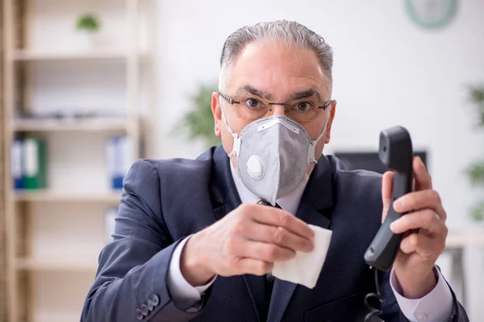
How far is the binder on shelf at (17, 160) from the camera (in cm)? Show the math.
Opposite edges: (16, 138), (17, 189)
Actual size ≈ 34.7 cm
Size in the image = sqrt((17 - 16)^2 + (189 - 138)^2) = 51 px
Focal length ≈ 600 px
Depth = focal length * actual size / size in the image = 600 * 34.7 / 51 = 408.2 cm
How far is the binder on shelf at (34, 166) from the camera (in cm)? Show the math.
Opposite edges: (35, 137), (34, 189)
Actual size ≈ 35.8 cm
Size in the image = sqrt((35 - 34)^2 + (189 - 137)^2) = 52 px
Depth = focal length * actual size / size in the image = 600 * 35.8 / 52 = 413.1 cm
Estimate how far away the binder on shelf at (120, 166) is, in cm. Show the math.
Opposite edges: (116, 136), (120, 189)
Actual size ≈ 36.1 cm
Size in the image = sqrt((120 - 116)^2 + (189 - 136)^2) = 53 px
Depth = focal length * actual size / size in the image = 600 * 36.1 / 53 = 408.7 cm
